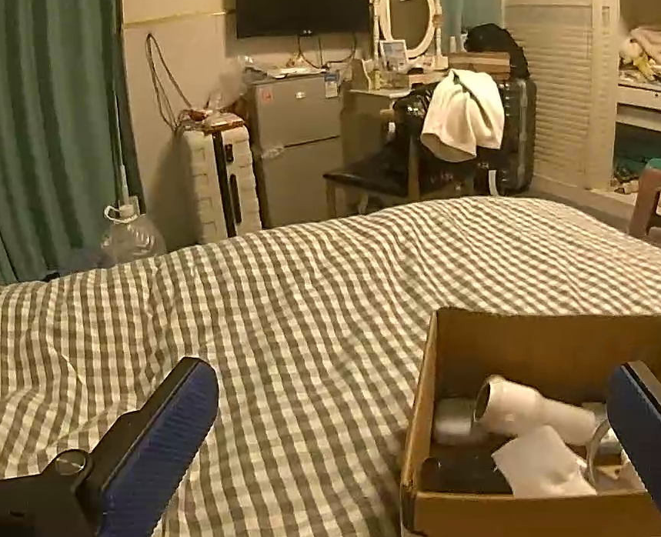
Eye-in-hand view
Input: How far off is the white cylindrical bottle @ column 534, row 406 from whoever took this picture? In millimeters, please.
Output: 337 mm
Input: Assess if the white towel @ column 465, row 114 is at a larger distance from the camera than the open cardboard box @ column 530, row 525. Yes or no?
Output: Yes
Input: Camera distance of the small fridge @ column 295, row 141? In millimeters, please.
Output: 2129 mm
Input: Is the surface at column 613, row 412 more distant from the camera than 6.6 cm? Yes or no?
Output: Yes
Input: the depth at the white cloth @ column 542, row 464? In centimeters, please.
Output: 28.1 cm
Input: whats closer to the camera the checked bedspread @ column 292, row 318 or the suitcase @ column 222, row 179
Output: The checked bedspread
